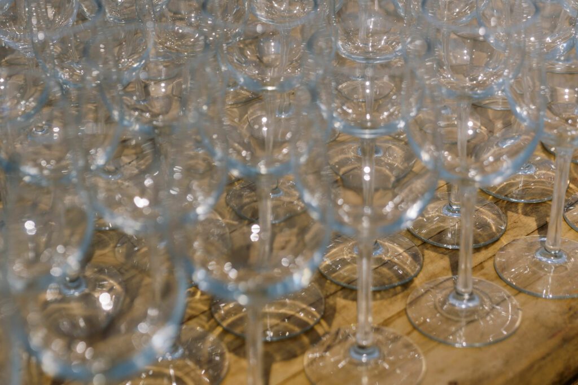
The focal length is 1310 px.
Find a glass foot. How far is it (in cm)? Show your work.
Position in the image: (463, 313)
Edges: (406, 308), (520, 318)
Size in pixels = sqrt((520 - 406)^2 + (318 - 308)^2) = 114 px
True size: about 7.3 cm
Depth = focal length * true size / size in pixels = 1310 * 7.3 / 114 = 83.9 cm
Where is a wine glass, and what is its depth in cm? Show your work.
Position in the image: (386, 157)
Edges: (368, 57), (375, 288)
Size in pixels = sqrt((375 - 368)^2 + (288 - 57)^2) = 231 px
True size: about 14.5 cm
Depth = focal length * true size / size in pixels = 1310 * 14.5 / 231 = 82.2 cm
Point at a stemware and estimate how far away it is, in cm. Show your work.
Position in the image: (367, 217)
Edges: (362, 381), (369, 65)
Size in pixels = sqrt((369 - 362)^2 + (381 - 65)^2) = 316 px
True size: about 19.0 cm
Depth = focal length * true size / size in pixels = 1310 * 19.0 / 316 = 78.8 cm
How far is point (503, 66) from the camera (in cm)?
82.3
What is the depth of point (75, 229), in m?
0.733
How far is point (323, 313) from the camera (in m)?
0.831
